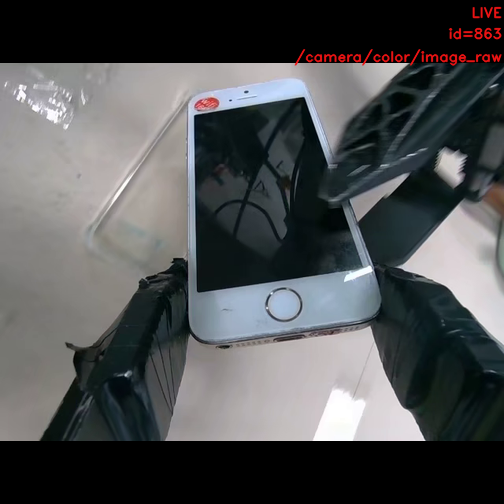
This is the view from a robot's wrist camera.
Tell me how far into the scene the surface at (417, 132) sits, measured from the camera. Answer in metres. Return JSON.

{"estimate_m": 0.083}

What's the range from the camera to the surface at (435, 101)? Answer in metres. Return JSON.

{"estimate_m": 0.084}

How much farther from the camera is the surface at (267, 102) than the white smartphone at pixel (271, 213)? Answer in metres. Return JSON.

{"estimate_m": 0.027}

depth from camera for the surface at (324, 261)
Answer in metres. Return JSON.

{"estimate_m": 0.091}

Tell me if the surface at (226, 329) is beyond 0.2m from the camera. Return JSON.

{"estimate": false}

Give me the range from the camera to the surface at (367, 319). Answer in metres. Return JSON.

{"estimate_m": 0.084}

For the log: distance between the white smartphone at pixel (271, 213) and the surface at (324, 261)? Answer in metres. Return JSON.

{"estimate_m": 0.024}

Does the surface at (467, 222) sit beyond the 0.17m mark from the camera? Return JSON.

{"estimate": true}

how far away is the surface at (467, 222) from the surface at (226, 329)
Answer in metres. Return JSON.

{"estimate_m": 0.357}

